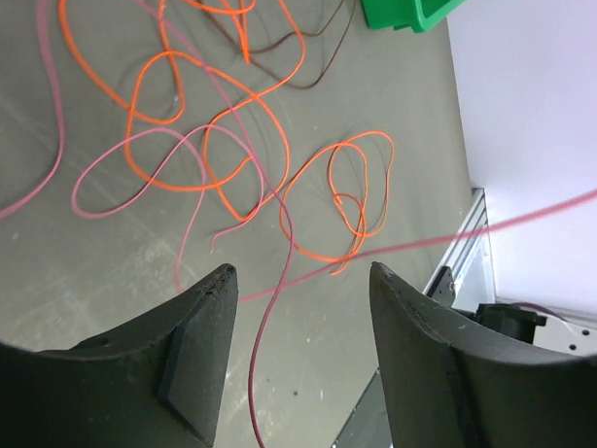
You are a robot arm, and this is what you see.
[INFO] depth at pixel (368, 205): 42 cm.
[INFO] camera-to-pixel (508, 268) distance: 78 cm.
[INFO] pixel (372, 219) camera range: 43 cm.
[INFO] farther one between pixel (228, 277) and pixel (461, 246): Pixel (461, 246).
[INFO] 3D dist pixel (372, 219) to pixel (330, 299): 11 cm.
[INFO] pixel (330, 299) vs pixel (20, 221) nearer: Pixel (20, 221).
